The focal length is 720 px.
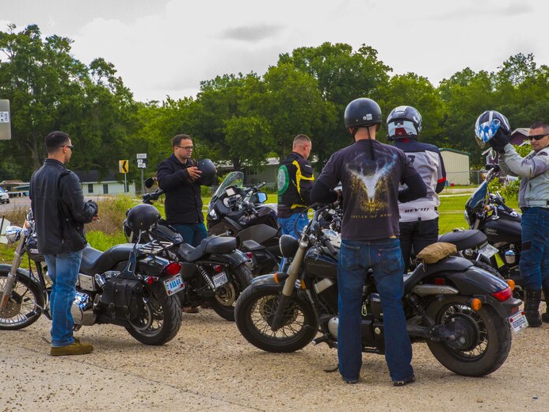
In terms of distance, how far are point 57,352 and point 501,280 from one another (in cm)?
372

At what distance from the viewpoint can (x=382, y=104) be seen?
218 ft

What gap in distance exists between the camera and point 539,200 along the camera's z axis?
681 centimetres

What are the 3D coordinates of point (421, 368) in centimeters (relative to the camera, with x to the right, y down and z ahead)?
(113, 125, 559)

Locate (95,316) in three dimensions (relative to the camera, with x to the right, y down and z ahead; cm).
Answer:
(-167, 103, 676)

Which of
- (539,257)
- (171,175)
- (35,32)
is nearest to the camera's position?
(539,257)

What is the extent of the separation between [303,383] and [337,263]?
0.91m

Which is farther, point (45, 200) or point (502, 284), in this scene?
point (45, 200)

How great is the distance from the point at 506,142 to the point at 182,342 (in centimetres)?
344

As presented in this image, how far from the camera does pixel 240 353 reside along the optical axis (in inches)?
246

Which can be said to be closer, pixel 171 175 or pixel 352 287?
pixel 352 287

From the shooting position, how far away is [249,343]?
658 cm

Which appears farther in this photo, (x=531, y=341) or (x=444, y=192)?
(x=444, y=192)

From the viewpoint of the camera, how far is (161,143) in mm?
72935

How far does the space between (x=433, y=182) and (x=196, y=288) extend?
2.92 m

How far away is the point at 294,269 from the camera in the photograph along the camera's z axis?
5756 mm

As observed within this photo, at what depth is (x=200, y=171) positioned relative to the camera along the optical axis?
8.04 meters

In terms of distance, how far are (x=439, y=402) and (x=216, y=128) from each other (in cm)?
6872

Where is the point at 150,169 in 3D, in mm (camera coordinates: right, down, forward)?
(-12702, -3706, 74449)

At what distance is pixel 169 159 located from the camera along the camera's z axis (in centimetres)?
834

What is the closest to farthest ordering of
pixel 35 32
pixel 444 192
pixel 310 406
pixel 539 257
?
pixel 310 406
pixel 539 257
pixel 444 192
pixel 35 32

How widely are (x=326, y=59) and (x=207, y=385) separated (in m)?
71.4

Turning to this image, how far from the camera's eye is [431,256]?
16.9 feet
